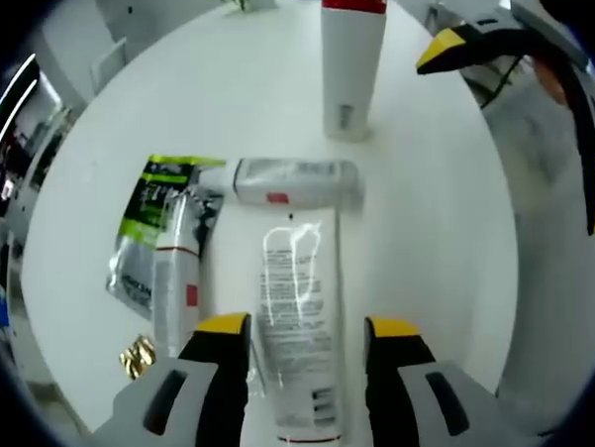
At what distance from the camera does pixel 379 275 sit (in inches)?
5.39

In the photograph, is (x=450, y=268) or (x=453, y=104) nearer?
(x=450, y=268)

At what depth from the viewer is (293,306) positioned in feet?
0.377

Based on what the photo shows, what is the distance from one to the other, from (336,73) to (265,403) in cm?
23.3

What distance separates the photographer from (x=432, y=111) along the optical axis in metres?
0.192

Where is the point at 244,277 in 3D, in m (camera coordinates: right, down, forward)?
(-0.038, 0.038, 0.144)

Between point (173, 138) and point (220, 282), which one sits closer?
point (220, 282)

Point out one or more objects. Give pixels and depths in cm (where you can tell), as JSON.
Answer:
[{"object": "small gold packet", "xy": [136, 355]}, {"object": "red band", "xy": [354, 1]}, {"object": "clear flat tube", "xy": [296, 333]}, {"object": "green sachet", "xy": [143, 219], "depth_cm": 16.5}, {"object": "silver tube", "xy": [296, 179], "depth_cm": 13.6}, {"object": "red label", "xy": [192, 295], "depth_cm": 12.6}]

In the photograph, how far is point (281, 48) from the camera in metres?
0.277

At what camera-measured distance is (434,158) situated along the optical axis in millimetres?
167

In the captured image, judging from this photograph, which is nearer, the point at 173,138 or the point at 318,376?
the point at 318,376

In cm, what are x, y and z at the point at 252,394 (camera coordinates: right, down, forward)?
(-3.3, 12.0, 11.0)

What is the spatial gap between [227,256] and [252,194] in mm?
49

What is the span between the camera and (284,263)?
12.9 cm

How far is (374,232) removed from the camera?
148 mm

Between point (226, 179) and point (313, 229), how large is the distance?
0.233 ft

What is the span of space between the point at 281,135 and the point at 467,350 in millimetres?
254

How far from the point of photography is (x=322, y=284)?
12.0cm
